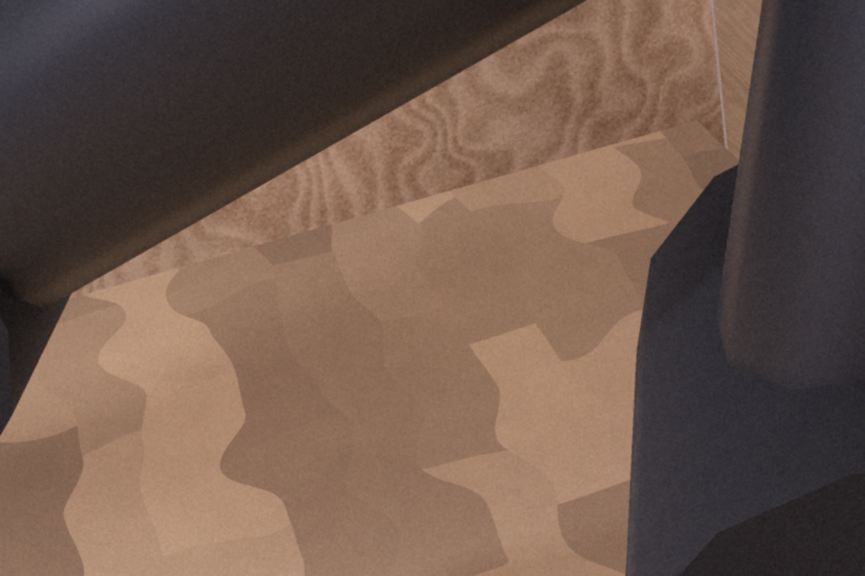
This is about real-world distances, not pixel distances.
The vector from point (x=593, y=281) to point (x=270, y=105) has a length of 0.465 m.
Taking depth into account, point (x=805, y=41) and point (x=253, y=31) are 0.099 m apart.
Point (x=270, y=105) has a depth from the camera of 0.363 m.
The camera depth at point (x=853, y=533) is 0.300 m.
